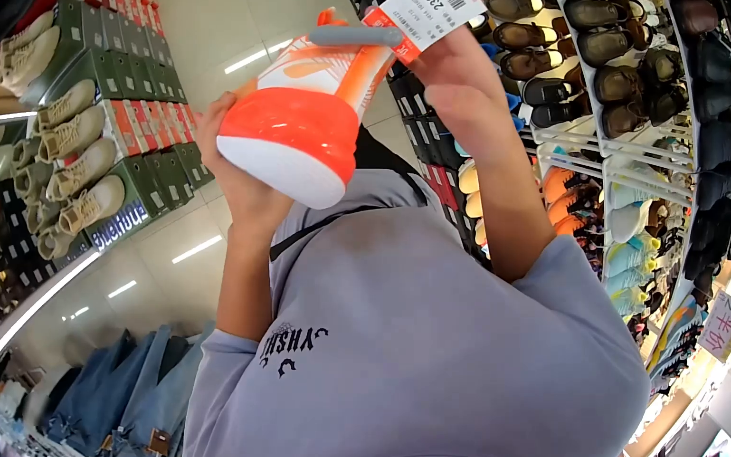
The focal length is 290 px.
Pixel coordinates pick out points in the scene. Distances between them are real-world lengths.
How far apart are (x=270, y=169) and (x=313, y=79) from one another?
61mm

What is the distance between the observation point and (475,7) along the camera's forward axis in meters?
0.14

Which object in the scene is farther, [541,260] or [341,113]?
[541,260]

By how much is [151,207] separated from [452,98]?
2.819ft

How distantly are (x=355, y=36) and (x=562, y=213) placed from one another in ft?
3.92

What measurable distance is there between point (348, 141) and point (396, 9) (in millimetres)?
96

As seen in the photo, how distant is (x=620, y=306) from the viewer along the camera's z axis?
82.9 centimetres

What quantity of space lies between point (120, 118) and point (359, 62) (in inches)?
35.19

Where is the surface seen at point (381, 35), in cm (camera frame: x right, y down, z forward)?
(1.0, -11.8, 15.2)

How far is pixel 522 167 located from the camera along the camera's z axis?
0.23 m

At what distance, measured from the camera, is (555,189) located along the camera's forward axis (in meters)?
0.98

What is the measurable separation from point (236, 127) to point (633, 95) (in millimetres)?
952

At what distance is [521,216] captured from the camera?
270 millimetres

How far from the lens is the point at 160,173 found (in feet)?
2.60

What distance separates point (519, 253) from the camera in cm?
29.9

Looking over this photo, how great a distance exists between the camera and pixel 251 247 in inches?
10.84

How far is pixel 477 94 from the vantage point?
157 mm

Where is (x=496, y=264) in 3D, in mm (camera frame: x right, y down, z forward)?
(157, 46, 325)

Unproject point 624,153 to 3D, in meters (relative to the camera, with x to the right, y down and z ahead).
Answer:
(0.821, -0.213, 0.631)
